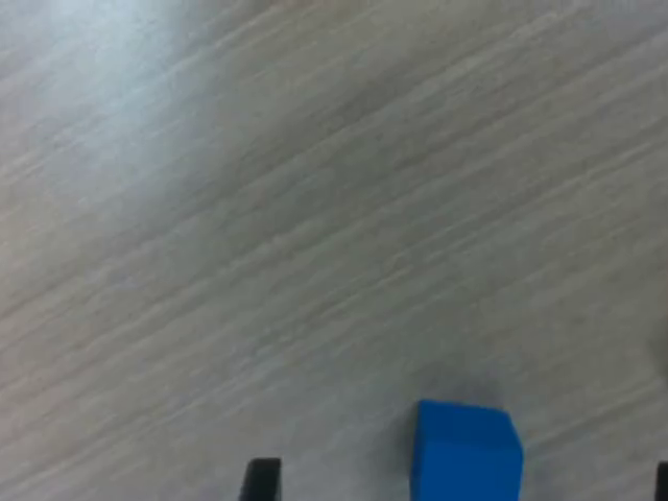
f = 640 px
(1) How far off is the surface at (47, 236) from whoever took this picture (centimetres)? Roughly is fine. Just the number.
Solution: 18
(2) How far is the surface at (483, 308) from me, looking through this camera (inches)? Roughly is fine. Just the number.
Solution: 7
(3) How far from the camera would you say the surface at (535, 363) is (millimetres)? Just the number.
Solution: 182
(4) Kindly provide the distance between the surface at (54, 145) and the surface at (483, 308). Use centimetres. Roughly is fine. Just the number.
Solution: 13
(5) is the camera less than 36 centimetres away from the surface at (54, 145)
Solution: yep
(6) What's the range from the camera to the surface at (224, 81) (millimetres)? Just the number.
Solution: 174
